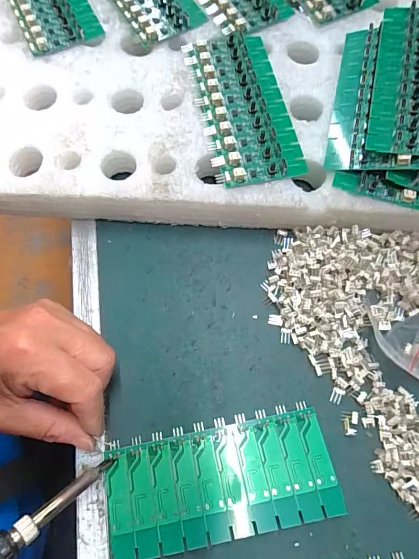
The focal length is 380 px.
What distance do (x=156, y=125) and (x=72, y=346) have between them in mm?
182

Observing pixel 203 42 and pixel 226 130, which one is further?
pixel 203 42

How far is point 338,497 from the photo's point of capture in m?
0.221

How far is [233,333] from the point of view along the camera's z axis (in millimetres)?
272

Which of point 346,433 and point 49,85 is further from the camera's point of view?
point 49,85

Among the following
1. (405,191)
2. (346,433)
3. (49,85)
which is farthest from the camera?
(49,85)

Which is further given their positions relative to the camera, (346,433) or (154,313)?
(154,313)

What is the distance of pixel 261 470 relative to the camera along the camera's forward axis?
229 millimetres

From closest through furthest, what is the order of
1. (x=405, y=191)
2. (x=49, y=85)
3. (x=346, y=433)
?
(x=346, y=433) < (x=405, y=191) < (x=49, y=85)

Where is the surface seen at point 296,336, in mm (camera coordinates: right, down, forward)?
(60, 43, 268)

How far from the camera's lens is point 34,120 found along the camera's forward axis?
0.300 meters

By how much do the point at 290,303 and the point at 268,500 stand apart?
130mm

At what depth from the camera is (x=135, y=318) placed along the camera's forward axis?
0.899 ft

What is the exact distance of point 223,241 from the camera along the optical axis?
30.1cm

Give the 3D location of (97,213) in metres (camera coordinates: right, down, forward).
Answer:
(-0.088, -0.047, 0.293)

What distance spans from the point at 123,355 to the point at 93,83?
0.714 feet

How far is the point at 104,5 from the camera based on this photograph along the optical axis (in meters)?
0.345

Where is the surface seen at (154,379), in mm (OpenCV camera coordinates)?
(-40, 72, 258)

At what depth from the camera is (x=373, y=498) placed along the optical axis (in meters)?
0.232

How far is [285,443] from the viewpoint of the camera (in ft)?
0.777

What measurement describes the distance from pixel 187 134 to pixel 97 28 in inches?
5.26

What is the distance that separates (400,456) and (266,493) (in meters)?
0.089

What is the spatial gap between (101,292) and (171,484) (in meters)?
0.142
